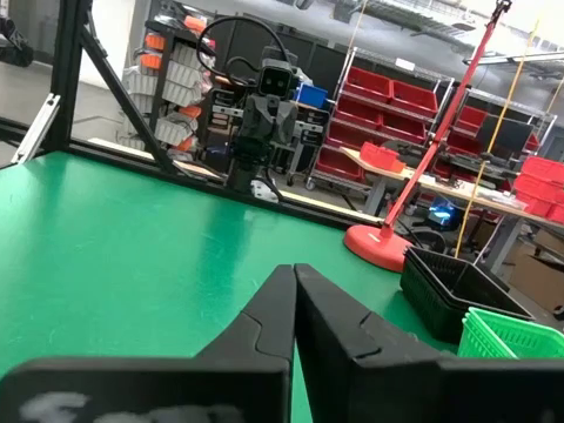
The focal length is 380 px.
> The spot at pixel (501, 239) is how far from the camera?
339 cm
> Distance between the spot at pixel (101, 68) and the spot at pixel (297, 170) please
441 cm
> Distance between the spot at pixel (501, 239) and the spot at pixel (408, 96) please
239 cm
